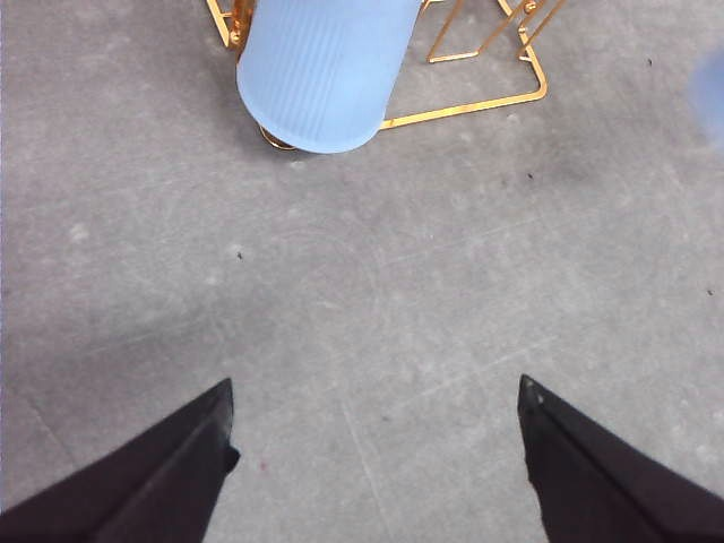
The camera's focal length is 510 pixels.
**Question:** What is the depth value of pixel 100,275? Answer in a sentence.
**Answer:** From the viewpoint of this photo, pixel 100,275 is 0.262 meters away.

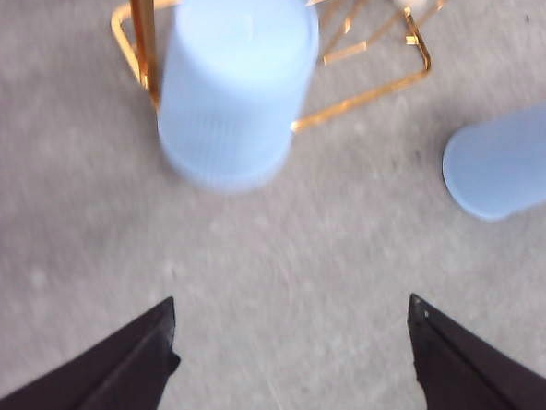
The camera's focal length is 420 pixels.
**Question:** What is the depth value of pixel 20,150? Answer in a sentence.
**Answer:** From the viewpoint of this photo, pixel 20,150 is 0.281 meters away.

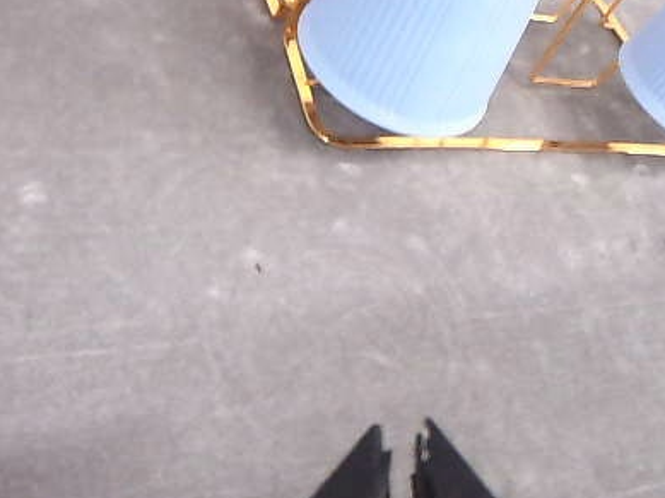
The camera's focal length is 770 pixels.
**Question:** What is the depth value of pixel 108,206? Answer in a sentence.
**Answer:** From the viewpoint of this photo, pixel 108,206 is 0.285 meters away.

